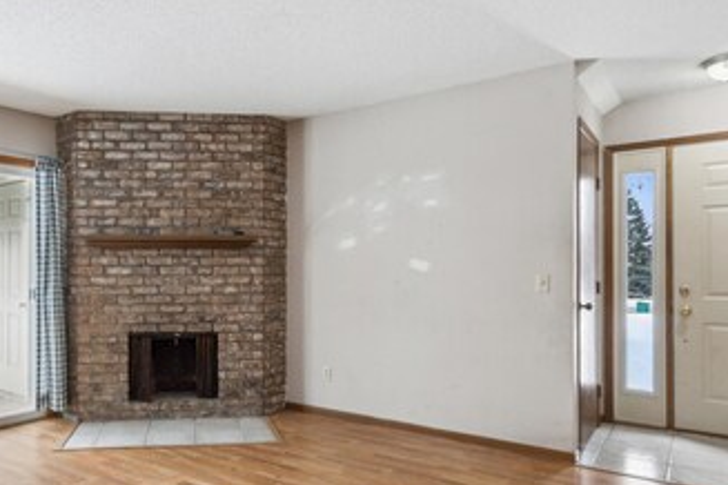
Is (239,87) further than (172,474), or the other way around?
(239,87)

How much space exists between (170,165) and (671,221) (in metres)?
3.98

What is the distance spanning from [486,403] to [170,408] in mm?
2488

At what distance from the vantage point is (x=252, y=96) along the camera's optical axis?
4388 millimetres

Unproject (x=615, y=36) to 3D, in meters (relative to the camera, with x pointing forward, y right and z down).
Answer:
(3.77, 1.36, -1.17)

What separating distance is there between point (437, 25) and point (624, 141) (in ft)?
8.24

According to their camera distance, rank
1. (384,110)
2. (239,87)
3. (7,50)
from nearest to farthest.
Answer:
(7,50), (239,87), (384,110)

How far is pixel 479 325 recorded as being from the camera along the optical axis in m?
4.43

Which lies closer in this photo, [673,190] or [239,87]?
[239,87]

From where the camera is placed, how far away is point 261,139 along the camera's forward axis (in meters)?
4.94

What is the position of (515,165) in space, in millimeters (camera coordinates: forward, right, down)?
(4397, 988, -527)

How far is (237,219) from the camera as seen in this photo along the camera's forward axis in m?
4.81

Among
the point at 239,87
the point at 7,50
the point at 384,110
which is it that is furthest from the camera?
the point at 384,110

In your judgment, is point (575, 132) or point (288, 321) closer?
point (575, 132)

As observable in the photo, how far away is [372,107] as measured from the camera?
4.94 metres

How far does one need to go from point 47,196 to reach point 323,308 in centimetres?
257

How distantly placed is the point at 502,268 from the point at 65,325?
352cm

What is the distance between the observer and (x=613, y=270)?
5.17 metres

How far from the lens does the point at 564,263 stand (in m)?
4.20

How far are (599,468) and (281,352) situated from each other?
2.52m

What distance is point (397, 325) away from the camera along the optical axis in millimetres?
4735

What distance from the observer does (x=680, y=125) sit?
5.07 metres

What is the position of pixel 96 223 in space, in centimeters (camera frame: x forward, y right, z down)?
(441, -226, -17)
